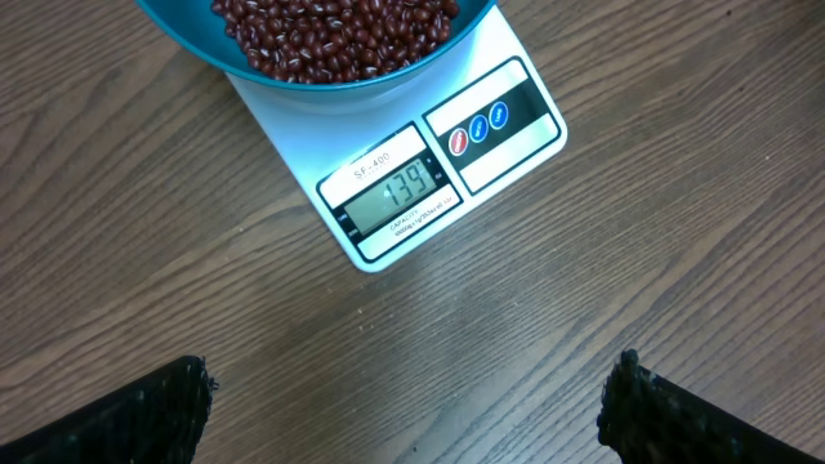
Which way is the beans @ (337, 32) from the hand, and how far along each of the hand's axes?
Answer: left by 0.037 meters, then up by 0.071 meters, then forward by 0.151 meters
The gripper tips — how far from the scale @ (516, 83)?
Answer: 0.205 meters
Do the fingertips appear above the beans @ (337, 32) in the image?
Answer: no
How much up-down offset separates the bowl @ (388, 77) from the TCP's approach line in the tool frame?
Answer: up by 0.055 meters
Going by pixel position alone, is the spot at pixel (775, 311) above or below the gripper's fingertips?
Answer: above
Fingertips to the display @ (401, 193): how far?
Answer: 0.163 meters
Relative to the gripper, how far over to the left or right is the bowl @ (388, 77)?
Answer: left by 0.009 meters
